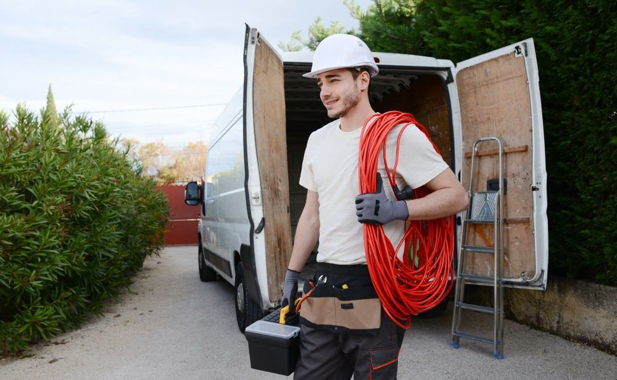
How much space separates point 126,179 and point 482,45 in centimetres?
437

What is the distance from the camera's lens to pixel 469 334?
4480mm

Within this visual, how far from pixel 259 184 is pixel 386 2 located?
4.28m

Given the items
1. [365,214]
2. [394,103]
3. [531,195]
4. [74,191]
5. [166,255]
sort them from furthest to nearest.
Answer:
1. [166,255]
2. [394,103]
3. [74,191]
4. [531,195]
5. [365,214]

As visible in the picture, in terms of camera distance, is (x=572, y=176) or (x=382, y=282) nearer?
(x=382, y=282)

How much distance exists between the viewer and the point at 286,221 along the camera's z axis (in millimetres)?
4242

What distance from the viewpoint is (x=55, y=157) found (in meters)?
4.78

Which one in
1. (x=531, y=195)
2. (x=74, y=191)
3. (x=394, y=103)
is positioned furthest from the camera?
(x=394, y=103)

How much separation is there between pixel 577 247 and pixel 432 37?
2.83 meters

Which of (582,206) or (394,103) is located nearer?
(582,206)

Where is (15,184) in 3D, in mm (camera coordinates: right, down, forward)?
(-2653, -53, 4508)

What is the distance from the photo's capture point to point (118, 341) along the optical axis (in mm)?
4973

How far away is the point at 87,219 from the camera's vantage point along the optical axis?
17.2ft

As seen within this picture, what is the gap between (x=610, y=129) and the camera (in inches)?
150

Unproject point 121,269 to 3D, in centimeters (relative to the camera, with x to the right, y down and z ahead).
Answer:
(-240, 101, 638)

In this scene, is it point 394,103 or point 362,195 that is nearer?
point 362,195

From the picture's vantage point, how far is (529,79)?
4.04 m

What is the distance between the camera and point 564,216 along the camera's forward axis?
438cm

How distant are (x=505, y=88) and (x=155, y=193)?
8.18m

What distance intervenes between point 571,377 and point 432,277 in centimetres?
236

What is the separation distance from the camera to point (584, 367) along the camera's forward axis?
371 centimetres

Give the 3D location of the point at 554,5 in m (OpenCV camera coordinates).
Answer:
(2.14, -1.60, 4.33)

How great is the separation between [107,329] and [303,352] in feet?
14.1
